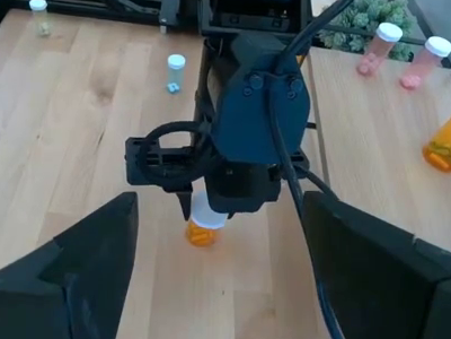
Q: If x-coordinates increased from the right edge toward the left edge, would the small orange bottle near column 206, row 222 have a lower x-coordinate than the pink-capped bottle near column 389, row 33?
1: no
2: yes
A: 1: no
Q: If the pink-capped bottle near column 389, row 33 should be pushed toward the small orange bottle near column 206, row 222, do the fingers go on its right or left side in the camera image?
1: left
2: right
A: 2: right
